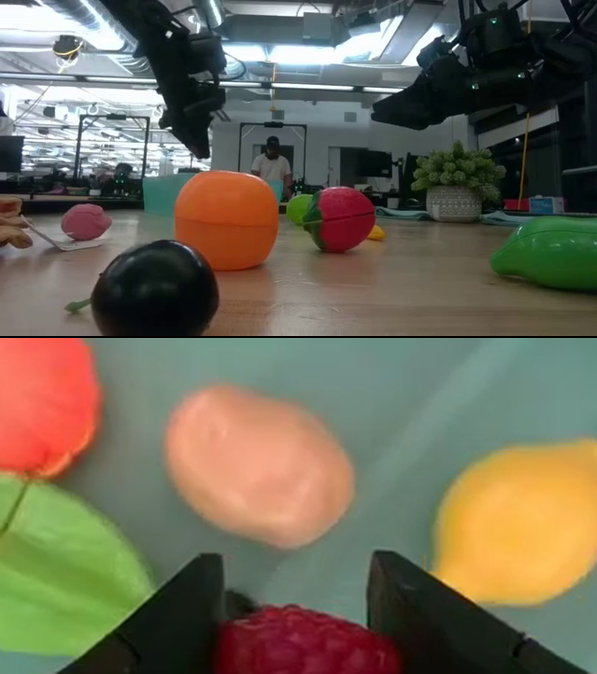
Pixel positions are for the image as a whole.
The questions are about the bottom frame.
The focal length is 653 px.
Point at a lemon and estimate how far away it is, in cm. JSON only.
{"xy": [525, 520], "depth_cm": 15.8}
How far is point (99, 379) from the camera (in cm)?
22.4
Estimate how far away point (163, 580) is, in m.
0.214
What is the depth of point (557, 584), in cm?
16.1
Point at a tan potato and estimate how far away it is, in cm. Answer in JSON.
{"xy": [258, 464], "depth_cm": 17.0}
